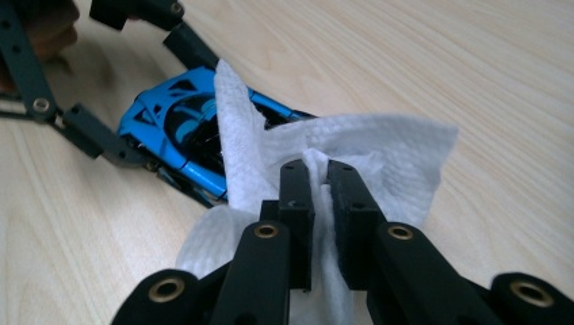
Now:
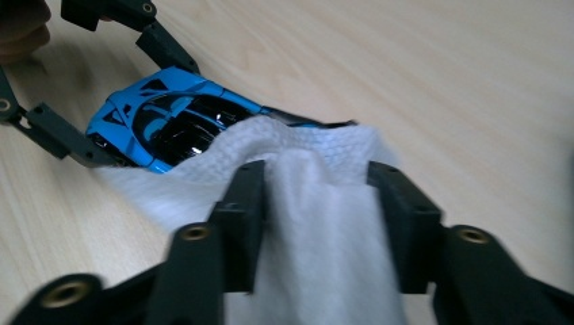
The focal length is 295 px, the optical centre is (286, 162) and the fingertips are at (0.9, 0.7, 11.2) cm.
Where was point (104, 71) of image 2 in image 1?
[128, 70]
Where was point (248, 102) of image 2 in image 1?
[278, 105]
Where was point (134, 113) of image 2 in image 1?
[165, 113]
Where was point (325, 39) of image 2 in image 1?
[346, 41]
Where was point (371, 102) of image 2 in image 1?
[395, 105]
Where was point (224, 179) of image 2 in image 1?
[266, 179]
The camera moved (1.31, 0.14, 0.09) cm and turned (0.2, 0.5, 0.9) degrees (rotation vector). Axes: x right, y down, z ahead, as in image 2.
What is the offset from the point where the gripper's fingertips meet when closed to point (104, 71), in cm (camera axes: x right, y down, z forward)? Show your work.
In image 1: (128, 70)
Lens distortion: small
Corrected for the turn = (128, 70) rotated by (-0.2, -0.5, -0.9) degrees = (123, 73)
Disparity in x = 123 - 104 = 19 px
Pixels from centre = 123 - 286 = -163 px
Depth = (focal length · move right - pixels from centre · move ahead) / disparity = (295 · 1.31 - (-163) · 0.09) / 19 = (386.45 - (-14.67)) / 19 = 401.12 / 19 = 21.1 cm
Right of the camera = (x - centre x) · depth / focal length = (104 - 286) · 21.1 / 295 = -13.0 cm
Down from the camera = (y - centre y) · depth / focal length = (71 - 162) · 21.1 / 295 = -6.5 cm
From the fingertips = (right, down, depth) - fingertips = (-13.0, -6.5, 21.1) - (0.9, 0.7, 11.2) = (-13.9, -7.2, 9.9) cm
Between the fingers? no
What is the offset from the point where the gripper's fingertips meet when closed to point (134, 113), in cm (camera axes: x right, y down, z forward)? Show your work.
In image 1: (165, 113)
Lens distortion: small
Corrected for the turn = (165, 113) rotated by (-0.2, -0.5, -0.9) degrees = (161, 116)
Disparity in x = 161 - 134 = 27 px
Pixels from centre = 161 - 286 = -125 px
Depth = (focal length · move right - pixels from centre · move ahead) / disparity = (295 · 1.31 - (-125) · 0.09) / 27 = (386.45 - (-11.25)) / 27 = 397.7 / 27 = 14.7 cm
Right of the camera = (x - centre x) · depth / focal length = (134 - 286) · 14.7 / 295 = -7.6 cm
Down from the camera = (y - centre y) · depth / focal length = (113 - 162) · 14.7 / 295 = -2.4 cm
From the fingertips = (right, down, depth) - fingertips = (-7.6, -2.4, 14.7) - (0.9, 0.7, 11.2) = (-8.5, -3.1, 3.5) cm
Between the fingers? no
